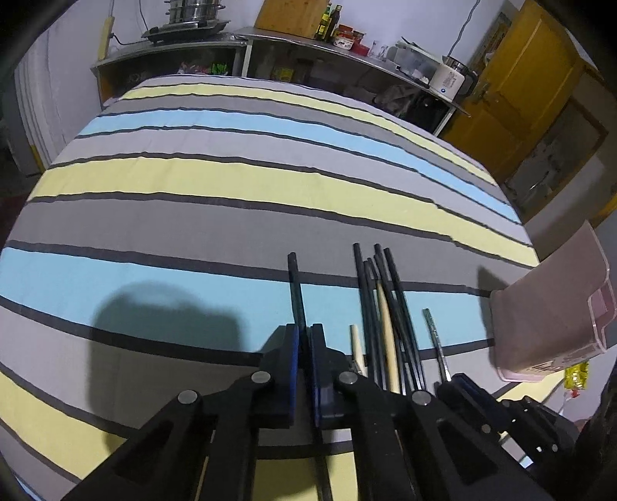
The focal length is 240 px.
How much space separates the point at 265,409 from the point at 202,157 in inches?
7.58

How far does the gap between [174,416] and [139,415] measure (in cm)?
6.2

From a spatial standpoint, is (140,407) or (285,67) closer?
(140,407)

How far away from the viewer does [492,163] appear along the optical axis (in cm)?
119.9

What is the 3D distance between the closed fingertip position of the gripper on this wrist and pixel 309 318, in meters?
0.008

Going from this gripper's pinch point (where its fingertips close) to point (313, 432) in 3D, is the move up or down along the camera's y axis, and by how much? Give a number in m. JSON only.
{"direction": "down", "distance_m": 0.052}

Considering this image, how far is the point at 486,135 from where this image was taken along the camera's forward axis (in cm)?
99.6

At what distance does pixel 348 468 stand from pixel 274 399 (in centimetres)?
8.2

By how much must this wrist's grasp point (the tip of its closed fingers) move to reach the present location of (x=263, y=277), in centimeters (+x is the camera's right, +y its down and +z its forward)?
(-2.5, -3.0, 0.8)

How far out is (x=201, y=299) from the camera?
123 millimetres

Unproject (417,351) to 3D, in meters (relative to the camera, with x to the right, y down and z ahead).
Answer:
(0.075, 0.055, 0.139)

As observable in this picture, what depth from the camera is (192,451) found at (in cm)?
4.8

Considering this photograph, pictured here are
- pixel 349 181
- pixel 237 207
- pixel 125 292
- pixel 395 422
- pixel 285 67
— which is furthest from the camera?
pixel 285 67

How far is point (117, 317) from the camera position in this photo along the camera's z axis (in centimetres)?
10.2

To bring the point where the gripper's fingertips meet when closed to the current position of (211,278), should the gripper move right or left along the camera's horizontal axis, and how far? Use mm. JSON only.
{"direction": "left", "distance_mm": 54}

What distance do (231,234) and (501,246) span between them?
1.122 feet

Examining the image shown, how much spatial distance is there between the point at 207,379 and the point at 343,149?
0.790ft

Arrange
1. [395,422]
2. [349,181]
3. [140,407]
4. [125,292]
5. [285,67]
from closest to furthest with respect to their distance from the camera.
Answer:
[395,422], [140,407], [125,292], [349,181], [285,67]

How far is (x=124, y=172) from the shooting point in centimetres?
14.5

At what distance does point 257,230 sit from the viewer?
153 millimetres

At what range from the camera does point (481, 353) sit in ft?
0.508

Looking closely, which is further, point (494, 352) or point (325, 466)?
point (494, 352)

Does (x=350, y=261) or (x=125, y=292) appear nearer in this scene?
(x=125, y=292)

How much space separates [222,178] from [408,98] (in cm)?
145.2

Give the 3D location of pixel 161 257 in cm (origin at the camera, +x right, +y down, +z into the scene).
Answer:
(-8.8, -0.7, 12.6)

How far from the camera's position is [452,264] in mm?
191

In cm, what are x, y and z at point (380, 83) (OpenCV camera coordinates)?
(43.5, -108.6, 101.1)
